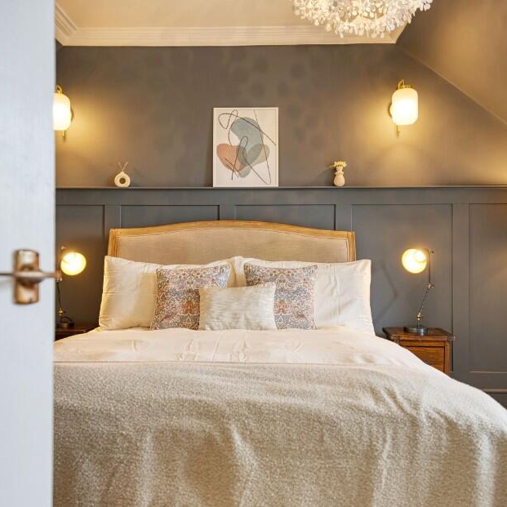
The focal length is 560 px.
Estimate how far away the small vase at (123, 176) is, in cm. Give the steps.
Endpoints: (122, 163), (122, 188)
Actual size ≈ 16.5 cm
Size in the image = 188 − 163 = 25 px
Distance from the camera = focal length × actual size / size in the image = 560 × 16.5 / 25 = 369.6 cm
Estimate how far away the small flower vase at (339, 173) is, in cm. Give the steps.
Endpoints: (339, 160), (337, 187)
Actual size ≈ 17.5 cm
Size in the image = √((339 − 337)² + (187 − 160)²) = 27 px
Distance from the camera = focal length × actual size / size in the image = 560 × 17.5 / 27 = 363.0 cm
